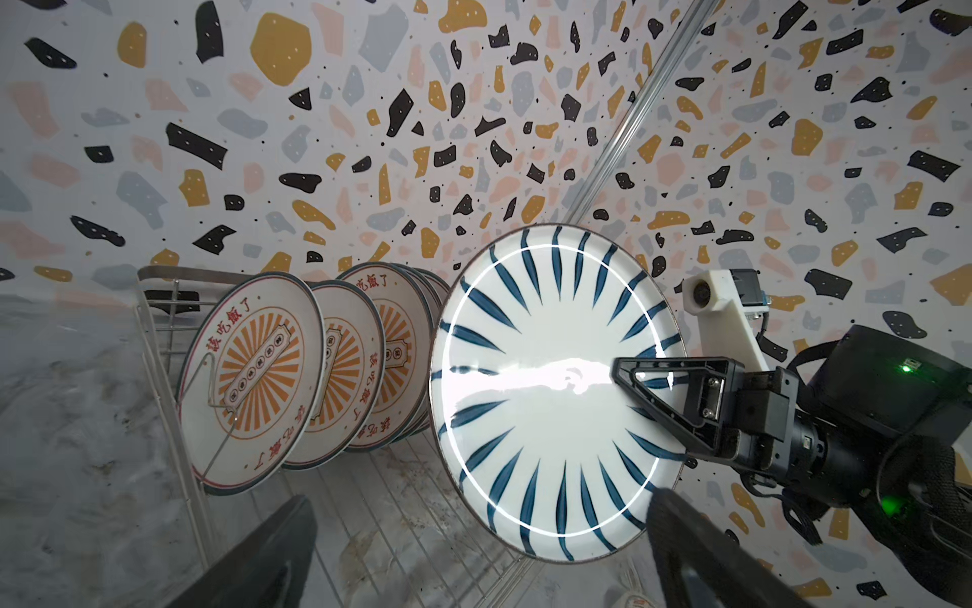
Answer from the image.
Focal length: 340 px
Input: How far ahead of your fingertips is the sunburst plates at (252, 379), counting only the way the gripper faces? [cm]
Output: 19.4 cm
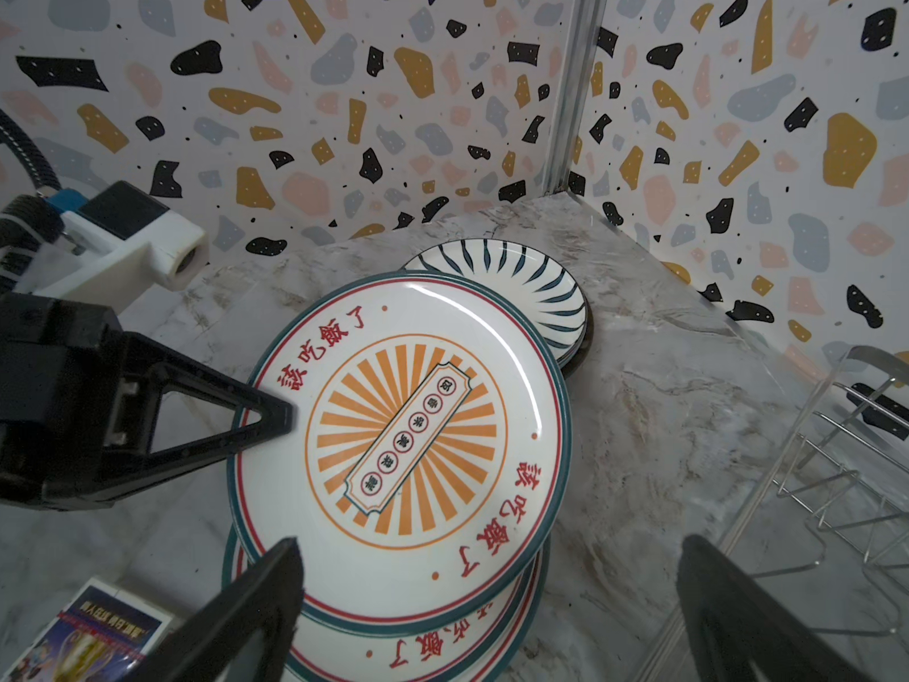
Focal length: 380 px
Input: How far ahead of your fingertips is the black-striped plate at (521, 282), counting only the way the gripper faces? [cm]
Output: 34.8 cm
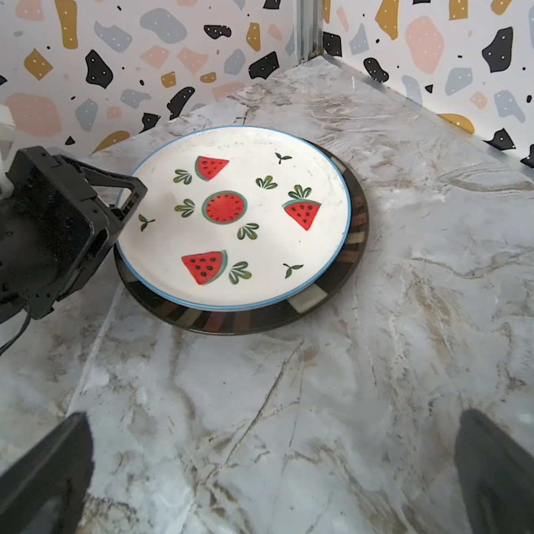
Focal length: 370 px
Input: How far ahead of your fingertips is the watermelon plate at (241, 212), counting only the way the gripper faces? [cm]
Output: 24.3 cm
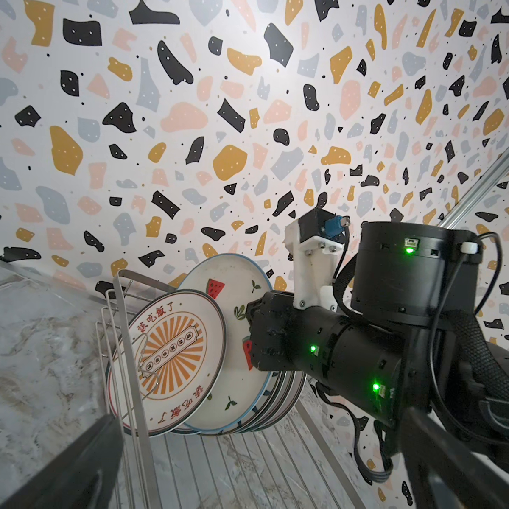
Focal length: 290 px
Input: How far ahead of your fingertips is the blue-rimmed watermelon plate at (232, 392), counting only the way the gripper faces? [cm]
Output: 17.9 cm
